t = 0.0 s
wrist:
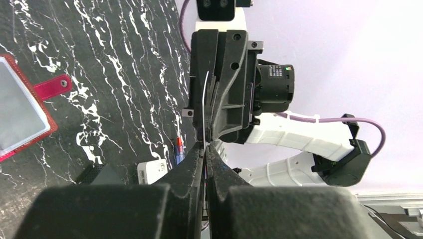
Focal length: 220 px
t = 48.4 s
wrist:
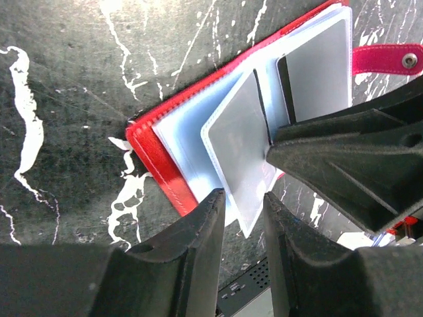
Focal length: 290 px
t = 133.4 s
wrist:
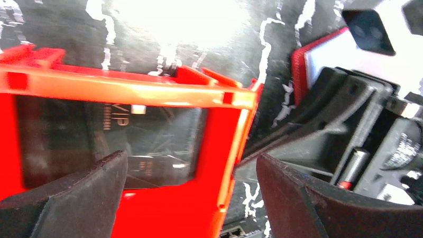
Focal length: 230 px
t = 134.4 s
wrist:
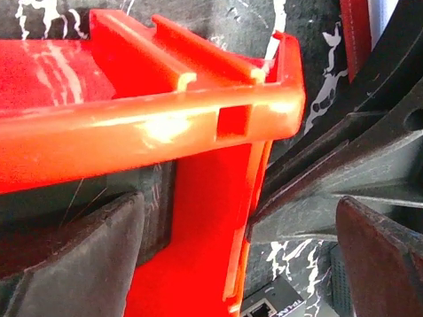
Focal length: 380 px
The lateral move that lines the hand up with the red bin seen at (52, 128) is 3.0cm left.
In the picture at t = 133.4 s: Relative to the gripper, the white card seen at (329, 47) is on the right.
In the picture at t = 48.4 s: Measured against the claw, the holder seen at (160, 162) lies left.
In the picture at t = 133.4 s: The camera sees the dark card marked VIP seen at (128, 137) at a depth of 19.0cm.
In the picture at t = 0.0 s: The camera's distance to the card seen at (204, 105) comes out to 17.6cm.
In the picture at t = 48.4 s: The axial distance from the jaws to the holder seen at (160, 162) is 1.1cm.
